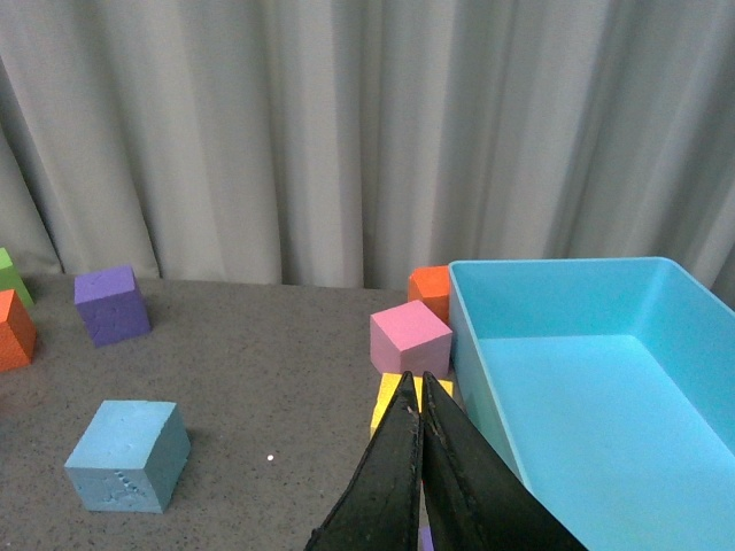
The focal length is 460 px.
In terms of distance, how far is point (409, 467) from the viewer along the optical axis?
0.233 feet

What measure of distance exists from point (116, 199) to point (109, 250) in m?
0.08

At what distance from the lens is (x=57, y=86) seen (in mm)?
479

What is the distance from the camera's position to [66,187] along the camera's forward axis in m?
0.55

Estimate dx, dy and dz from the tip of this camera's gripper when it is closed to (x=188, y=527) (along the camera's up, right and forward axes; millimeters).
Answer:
(-161, -141, 237)

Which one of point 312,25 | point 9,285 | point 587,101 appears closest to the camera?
point 312,25

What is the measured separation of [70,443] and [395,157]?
0.45 meters

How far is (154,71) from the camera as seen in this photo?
19.24 inches

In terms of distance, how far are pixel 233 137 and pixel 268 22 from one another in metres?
0.12

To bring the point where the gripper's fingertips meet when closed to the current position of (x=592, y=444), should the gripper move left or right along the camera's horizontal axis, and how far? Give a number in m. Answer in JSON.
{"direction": "right", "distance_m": 0.188}

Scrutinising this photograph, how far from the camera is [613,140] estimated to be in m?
0.54

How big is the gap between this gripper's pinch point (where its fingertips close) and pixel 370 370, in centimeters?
38.3

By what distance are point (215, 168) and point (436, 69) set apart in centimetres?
26.7

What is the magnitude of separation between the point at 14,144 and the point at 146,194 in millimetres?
161

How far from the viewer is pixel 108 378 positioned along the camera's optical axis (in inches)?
18.44

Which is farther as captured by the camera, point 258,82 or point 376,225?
point 376,225

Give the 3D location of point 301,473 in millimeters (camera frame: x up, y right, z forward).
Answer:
(-159, -55, 376)

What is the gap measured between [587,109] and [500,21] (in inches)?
5.23

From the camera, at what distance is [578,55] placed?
45.0 centimetres

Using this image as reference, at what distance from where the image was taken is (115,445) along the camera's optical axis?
0.33 meters

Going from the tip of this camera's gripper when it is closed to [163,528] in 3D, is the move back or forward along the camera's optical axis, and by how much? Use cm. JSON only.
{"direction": "forward", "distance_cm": 23.7}

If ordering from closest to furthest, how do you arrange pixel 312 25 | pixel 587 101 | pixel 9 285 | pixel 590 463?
pixel 590 463 → pixel 312 25 → pixel 587 101 → pixel 9 285

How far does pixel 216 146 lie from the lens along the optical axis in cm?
50.7

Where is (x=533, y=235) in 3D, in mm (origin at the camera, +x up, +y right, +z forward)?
(57, 206, 571)

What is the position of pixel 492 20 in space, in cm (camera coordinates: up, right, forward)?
(27.8, 13.2, 48.2)

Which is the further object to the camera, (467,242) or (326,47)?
(467,242)

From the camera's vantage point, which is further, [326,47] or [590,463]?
[326,47]
